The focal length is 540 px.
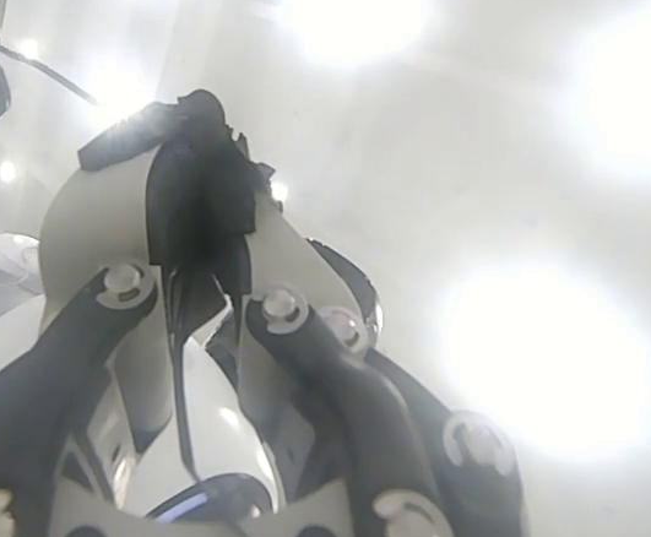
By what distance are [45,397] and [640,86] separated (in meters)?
2.459

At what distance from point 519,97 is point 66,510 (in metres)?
2.795

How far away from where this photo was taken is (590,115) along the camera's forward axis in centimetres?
241.8

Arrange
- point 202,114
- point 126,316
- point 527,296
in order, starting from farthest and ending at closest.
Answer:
point 527,296 > point 202,114 > point 126,316

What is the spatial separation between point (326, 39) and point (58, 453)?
3.147m

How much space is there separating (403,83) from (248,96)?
3.620ft

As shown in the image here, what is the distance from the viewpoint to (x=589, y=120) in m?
2.425

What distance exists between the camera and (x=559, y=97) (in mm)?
2487

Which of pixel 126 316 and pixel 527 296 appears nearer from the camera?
pixel 126 316

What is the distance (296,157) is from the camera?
347.5 centimetres

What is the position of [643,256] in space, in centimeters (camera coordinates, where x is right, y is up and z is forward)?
(123.0, 9.6, 255.0)

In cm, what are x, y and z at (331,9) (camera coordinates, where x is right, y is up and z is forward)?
(2.6, 138.7, 275.9)

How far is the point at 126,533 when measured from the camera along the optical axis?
68mm

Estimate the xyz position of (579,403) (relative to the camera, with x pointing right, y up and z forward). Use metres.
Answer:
(0.913, -0.466, 2.467)

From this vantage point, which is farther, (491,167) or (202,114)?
(491,167)

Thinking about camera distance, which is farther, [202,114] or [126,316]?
[202,114]

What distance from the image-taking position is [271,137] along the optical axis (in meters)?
3.565

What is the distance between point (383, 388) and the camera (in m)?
0.088

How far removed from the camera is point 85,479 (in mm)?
80

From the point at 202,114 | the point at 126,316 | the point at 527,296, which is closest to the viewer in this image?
the point at 126,316

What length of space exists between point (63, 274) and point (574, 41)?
2733 millimetres

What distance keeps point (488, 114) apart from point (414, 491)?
2.839m

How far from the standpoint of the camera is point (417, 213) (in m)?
3.114
